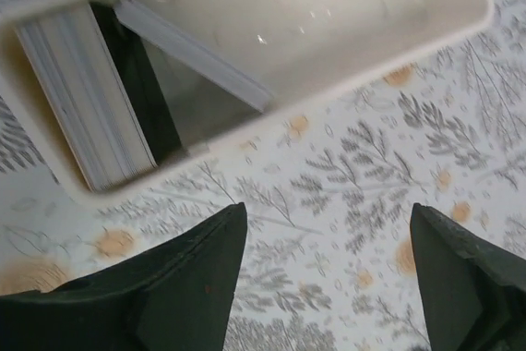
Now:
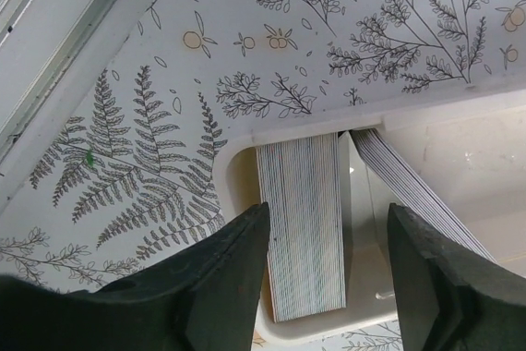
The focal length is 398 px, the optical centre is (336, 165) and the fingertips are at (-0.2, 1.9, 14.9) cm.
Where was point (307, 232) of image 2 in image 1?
[92, 98]
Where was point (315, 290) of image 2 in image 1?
[121, 153]
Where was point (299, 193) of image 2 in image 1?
[72, 62]
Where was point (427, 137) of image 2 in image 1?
[211, 20]
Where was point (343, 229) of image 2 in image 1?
[128, 91]
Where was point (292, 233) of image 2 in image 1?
[78, 101]
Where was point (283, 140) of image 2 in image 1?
[36, 14]
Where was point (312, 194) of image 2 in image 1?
[85, 62]
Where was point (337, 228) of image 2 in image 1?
[120, 90]
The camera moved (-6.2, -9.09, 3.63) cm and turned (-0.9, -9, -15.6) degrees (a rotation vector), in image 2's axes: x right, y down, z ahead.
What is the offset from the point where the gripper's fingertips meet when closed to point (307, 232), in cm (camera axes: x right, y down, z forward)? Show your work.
Same point in image 1: (92, 98)
Lens distortion: small
Corrected for the turn = (92, 98) rotated by (0.9, 9, 15.6) degrees = (195, 46)
Parallax in y = 46 − 232 = -186 px
Pixels from centre = 46 − 165 = -119 px
Depth = (focal length × move down − pixels from centre × move ahead) ÷ parallax = (398 × (-9.09) − (-119) × 3.63) ÷ (-186) = (-3617.82 − (-431.97)) ÷ (-186) = -3185.85 ÷ (-186) = 17.1 cm
Right of the camera = (x − centre x) × depth ÷ focal length = (307 − 336) × 17.1 ÷ 398 = -1.2 cm
Down from the camera = (y − centre y) × depth ÷ focal length = (232 − 165) × 17.1 ÷ 398 = 2.9 cm
Offset = (right, down, depth) − fingertips = (-1.2, 2.9, 17.1) − (-0.2, 1.9, 14.9) = (-1.0, 1.0, 2.2) cm
Between the fingers? no
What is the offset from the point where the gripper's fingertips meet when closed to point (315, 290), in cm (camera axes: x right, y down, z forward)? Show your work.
Same point in image 1: (121, 153)
Lens distortion: small
Corrected for the turn = (121, 153) rotated by (0.9, 9, 15.6) degrees = (206, 102)
Parallax in y = 102 − 290 = -188 px
Pixels from centre = 102 − 165 = -63 px
Depth = (focal length × move down − pixels from centre × move ahead) ÷ parallax = (398 × (-9.09) − (-63) × 3.63) ÷ (-188) = (-3617.82 − (-228.69)) ÷ (-188) = -3389.13 ÷ (-188) = 18.0 cm
Right of the camera = (x − centre x) × depth ÷ focal length = (315 − 336) × 18.0 ÷ 398 = -0.9 cm
Down from the camera = (y − centre y) × depth ÷ focal length = (290 − 165) × 18.0 ÷ 398 = 5.7 cm
Offset = (right, down, depth) − fingertips = (-0.9, 5.7, 18.0) − (-0.2, 1.9, 14.9) = (-0.7, 3.8, 3.1) cm
Between the fingers? no
